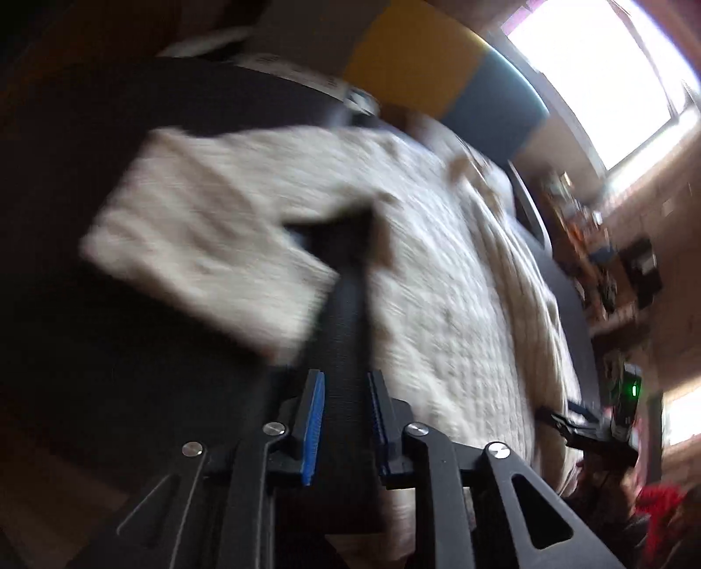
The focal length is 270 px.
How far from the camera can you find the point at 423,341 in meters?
0.237

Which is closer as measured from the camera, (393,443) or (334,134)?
(393,443)

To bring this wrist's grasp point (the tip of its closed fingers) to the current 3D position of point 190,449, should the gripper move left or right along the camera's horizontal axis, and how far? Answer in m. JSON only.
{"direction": "left", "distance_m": 0.048}

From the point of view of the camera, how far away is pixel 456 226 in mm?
357

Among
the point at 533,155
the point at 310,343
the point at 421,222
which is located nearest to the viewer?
the point at 310,343

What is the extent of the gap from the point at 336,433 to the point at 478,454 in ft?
0.439

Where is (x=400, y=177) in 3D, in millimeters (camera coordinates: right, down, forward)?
(73, -174, 337)

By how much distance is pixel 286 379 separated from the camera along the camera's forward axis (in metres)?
0.184

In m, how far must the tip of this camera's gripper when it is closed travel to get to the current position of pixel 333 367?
0.073

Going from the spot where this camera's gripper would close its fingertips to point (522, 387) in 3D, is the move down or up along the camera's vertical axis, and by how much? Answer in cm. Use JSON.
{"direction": "down", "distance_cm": 7.3}

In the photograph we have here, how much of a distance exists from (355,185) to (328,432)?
9.61 inches

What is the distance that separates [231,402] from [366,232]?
0.197 meters

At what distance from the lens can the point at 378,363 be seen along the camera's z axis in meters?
0.207

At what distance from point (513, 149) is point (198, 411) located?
1.290 m

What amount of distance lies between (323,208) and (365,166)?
11.0 centimetres

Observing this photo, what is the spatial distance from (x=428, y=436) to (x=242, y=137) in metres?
0.303

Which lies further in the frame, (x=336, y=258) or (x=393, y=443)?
(x=336, y=258)

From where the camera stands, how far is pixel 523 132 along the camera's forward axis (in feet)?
2.556

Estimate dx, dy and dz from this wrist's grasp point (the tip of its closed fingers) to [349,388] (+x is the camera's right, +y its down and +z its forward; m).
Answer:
(0.002, 0.030, 0.069)

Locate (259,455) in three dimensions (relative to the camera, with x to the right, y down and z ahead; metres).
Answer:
(-0.025, 0.043, 0.065)

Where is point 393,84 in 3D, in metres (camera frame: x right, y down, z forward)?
(0.163, -0.767, 0.703)

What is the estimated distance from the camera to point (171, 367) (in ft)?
0.487

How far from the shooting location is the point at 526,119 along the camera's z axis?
73.0 centimetres

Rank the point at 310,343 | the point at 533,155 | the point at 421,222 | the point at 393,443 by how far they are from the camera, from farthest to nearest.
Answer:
the point at 533,155 > the point at 421,222 > the point at 310,343 > the point at 393,443

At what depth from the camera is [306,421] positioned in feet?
0.268

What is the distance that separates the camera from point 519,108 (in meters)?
0.697

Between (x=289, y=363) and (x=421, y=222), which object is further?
(x=421, y=222)
